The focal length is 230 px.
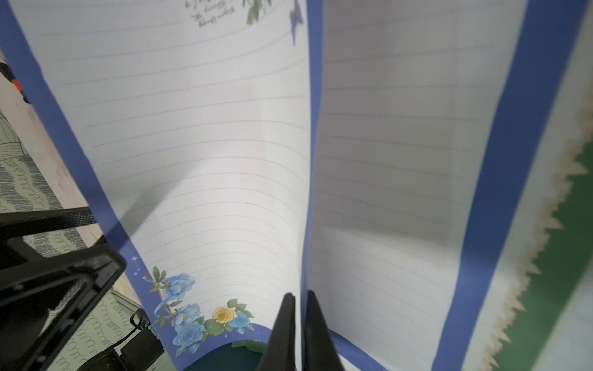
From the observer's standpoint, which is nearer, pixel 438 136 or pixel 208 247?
pixel 438 136

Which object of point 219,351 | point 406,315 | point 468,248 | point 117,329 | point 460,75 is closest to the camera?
point 460,75

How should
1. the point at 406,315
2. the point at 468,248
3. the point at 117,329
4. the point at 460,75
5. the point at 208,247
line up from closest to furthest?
the point at 460,75, the point at 468,248, the point at 406,315, the point at 208,247, the point at 117,329

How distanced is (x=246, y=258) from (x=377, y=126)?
4.46 inches

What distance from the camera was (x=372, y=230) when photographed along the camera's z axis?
0.108 meters

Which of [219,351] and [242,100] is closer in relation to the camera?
[242,100]

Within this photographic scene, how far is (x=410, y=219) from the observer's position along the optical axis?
9.5cm

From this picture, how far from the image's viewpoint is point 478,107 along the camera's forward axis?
2.66 inches

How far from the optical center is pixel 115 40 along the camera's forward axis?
0.100 meters

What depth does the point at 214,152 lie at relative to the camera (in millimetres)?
122

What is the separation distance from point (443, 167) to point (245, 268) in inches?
5.08

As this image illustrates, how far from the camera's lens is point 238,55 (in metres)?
0.097

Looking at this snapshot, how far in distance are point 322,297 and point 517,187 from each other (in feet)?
0.379

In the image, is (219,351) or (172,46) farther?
(219,351)

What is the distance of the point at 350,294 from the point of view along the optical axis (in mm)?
135

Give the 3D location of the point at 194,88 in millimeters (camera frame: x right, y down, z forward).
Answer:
(-50, -44, 109)

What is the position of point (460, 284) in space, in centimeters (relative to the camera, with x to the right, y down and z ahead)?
(6.7, 3.7, 9.5)

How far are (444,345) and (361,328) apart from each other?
4.4cm

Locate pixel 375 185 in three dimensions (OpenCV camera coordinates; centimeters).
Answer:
(3.4, 0.0, 9.8)

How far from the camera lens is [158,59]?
10.5cm

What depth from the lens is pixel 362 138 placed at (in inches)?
3.58

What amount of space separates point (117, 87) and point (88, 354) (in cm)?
84.5

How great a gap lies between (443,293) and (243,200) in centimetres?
10.5
